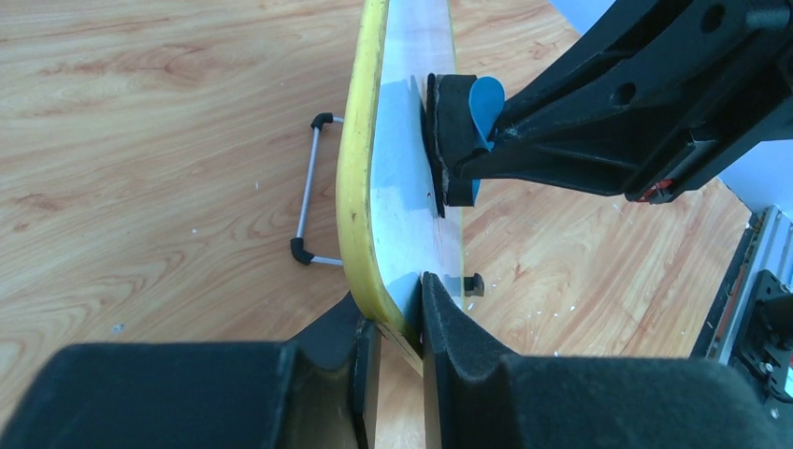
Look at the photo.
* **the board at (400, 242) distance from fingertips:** 3.4 centimetres
